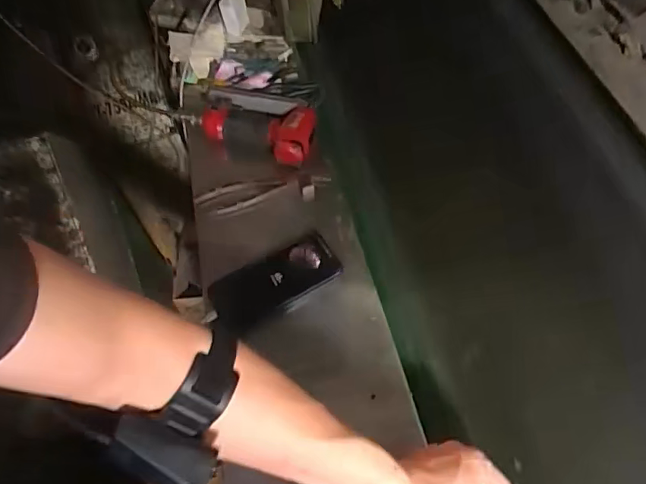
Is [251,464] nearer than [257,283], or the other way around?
[251,464]

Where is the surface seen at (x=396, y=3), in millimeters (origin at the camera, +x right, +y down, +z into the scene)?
(171, -556, 1201)

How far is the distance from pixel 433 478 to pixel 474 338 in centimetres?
27.2

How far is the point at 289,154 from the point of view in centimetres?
81.3

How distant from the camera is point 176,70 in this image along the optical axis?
3.297 ft

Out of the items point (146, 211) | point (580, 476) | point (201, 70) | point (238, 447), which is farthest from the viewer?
point (146, 211)

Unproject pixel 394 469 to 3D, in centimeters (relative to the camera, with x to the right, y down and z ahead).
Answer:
(5.6, 17.9, 40.5)

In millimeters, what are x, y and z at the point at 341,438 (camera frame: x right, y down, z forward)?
(14, 153, 400)

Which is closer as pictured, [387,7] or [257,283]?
[257,283]

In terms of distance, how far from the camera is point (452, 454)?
1.463 feet

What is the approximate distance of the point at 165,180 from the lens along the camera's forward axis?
1.325 m

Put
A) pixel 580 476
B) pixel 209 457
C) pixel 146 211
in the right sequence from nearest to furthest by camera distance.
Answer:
1. pixel 209 457
2. pixel 580 476
3. pixel 146 211

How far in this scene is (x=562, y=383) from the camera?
629 mm

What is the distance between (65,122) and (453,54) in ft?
3.318

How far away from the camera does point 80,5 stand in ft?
3.958

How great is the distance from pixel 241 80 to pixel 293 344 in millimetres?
597

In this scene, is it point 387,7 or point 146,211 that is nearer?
point 387,7

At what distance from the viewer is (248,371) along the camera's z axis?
0.384m

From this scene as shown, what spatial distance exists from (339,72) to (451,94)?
1.166 feet

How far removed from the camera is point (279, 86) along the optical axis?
0.988m

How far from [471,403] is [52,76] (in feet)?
3.613

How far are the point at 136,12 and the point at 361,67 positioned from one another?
0.596 meters

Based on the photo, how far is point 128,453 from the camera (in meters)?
0.337
